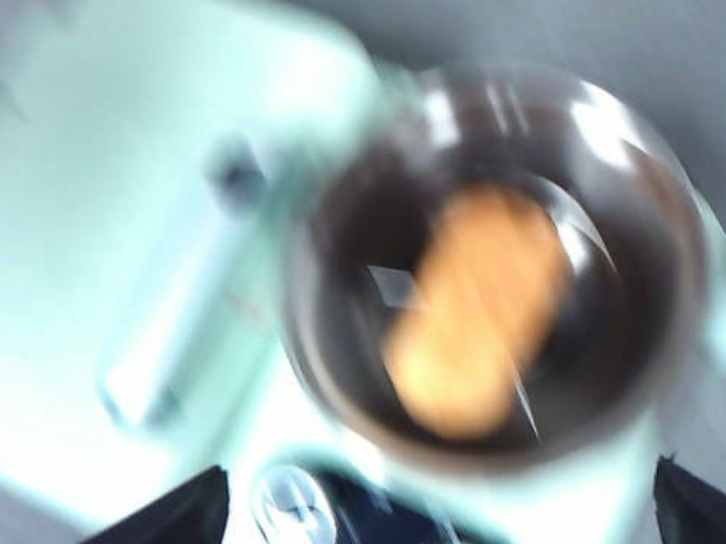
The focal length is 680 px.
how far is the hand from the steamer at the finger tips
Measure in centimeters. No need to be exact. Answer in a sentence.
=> Measured at the fingertips, my distance to the steamer is 13 cm.
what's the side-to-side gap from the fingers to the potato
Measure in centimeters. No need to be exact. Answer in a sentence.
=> Seen from the wrist camera, the potato is offset from the fingertips by 1 cm right.
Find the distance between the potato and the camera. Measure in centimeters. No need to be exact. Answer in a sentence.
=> Relative to the camera, the potato sits at a depth of 24 cm.
